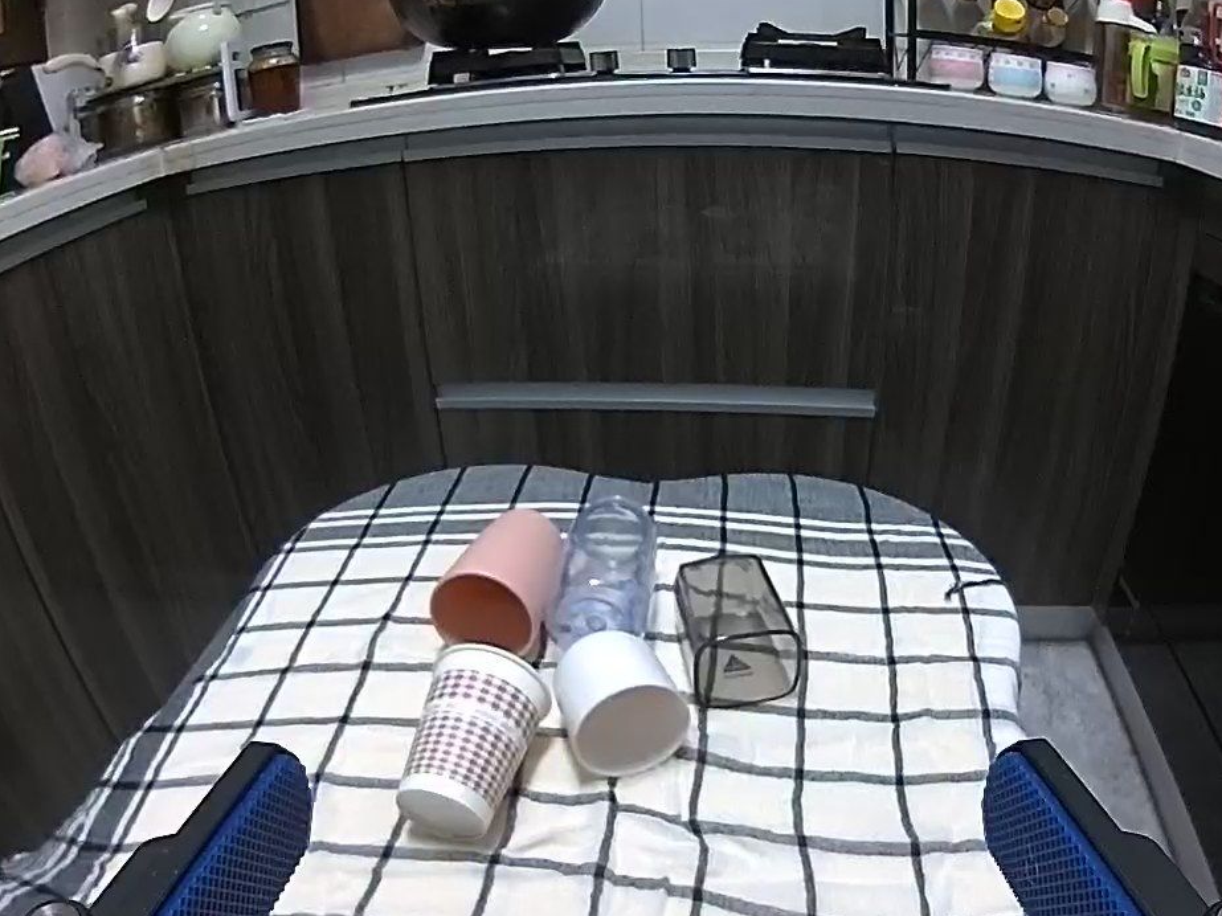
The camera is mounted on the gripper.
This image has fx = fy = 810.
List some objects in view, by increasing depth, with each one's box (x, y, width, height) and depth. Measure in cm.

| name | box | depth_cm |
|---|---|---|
| patterned paper cup | [397, 643, 152, 196] | 42.3 |
| white cup | [555, 630, 137, 147] | 43.3 |
| clear plastic cup | [549, 498, 108, 152] | 53.0 |
| clear plastic cup | [674, 553, 128, 153] | 54.7 |
| pink cup | [429, 508, 136, 147] | 56.1 |
| white bowl | [1045, 61, 53, 46] | 99.6 |
| white bowl | [986, 50, 59, 49] | 101.4 |
| white bowl | [920, 42, 65, 49] | 103.6 |

